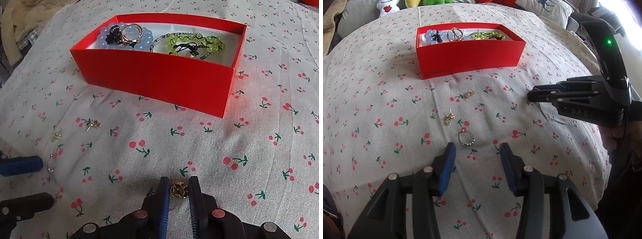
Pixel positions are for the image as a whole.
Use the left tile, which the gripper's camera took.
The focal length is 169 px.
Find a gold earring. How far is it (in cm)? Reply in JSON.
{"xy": [179, 188], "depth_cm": 11.5}
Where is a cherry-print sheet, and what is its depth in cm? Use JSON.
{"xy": [288, 124], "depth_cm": 13.6}
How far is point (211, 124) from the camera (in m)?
0.14
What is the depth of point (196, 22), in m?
0.16
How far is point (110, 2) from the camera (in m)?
0.33
